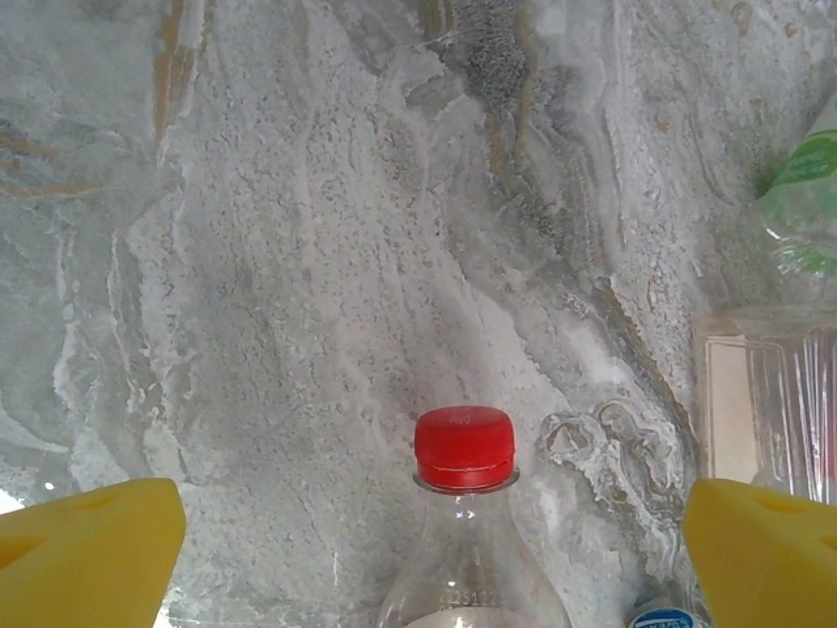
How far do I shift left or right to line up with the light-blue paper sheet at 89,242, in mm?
Not in this picture

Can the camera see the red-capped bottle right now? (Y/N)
Y

